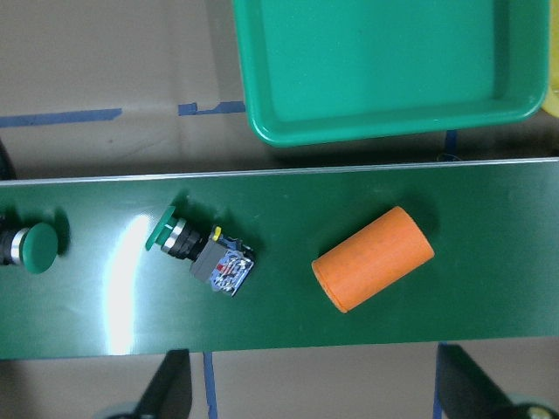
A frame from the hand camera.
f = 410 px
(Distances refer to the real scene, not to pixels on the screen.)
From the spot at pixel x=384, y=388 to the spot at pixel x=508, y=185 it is 10 inches.
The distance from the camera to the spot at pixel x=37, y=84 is 14 inches.
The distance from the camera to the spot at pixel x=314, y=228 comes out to 13 inches.
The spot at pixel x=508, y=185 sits 12 inches from the camera.
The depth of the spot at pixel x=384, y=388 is 17 inches.
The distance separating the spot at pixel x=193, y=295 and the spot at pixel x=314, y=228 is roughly 4 inches.
